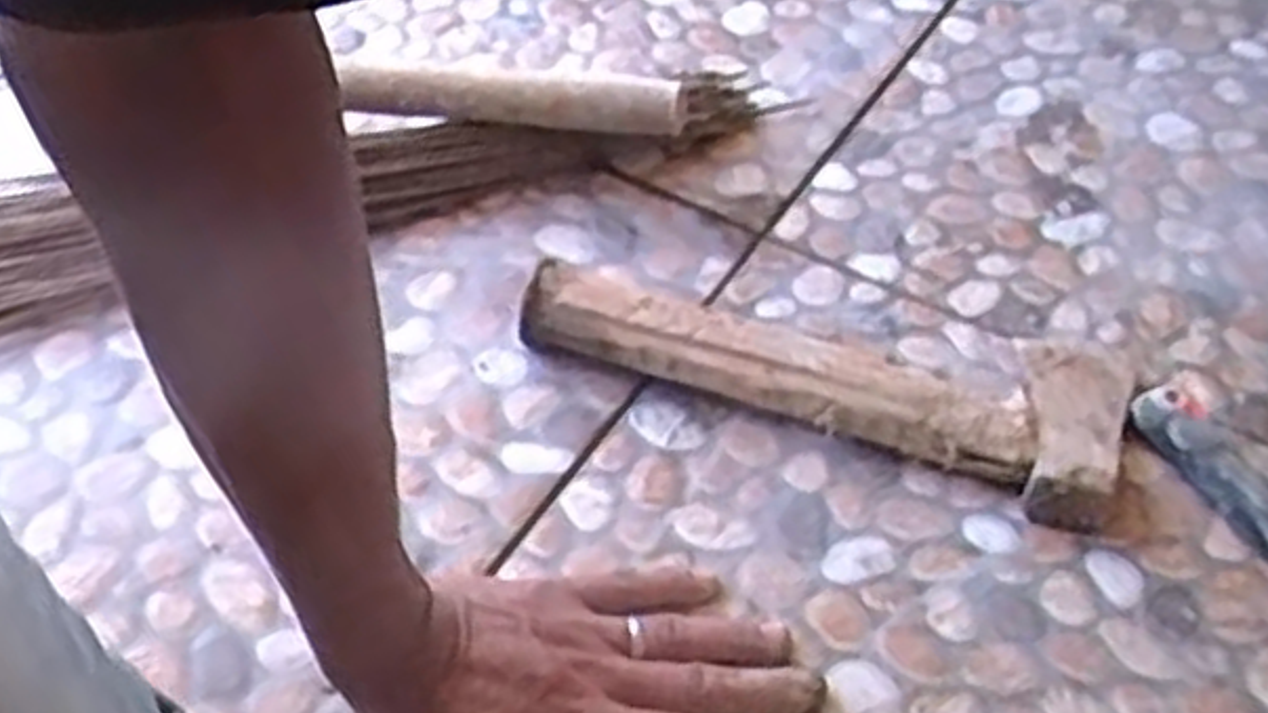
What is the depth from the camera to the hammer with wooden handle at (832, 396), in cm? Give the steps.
Opposite edges: (522, 299), (1123, 450)
True size across the line of sight ≈ 27.8 cm
Size in the image = √((1123 - 522)² + (450 - 299)²) = 620 px
Focal length ≈ 1380 px
Depth = focal length × true size / size in the image = 1380 × 27.8 / 620 = 61.9 cm
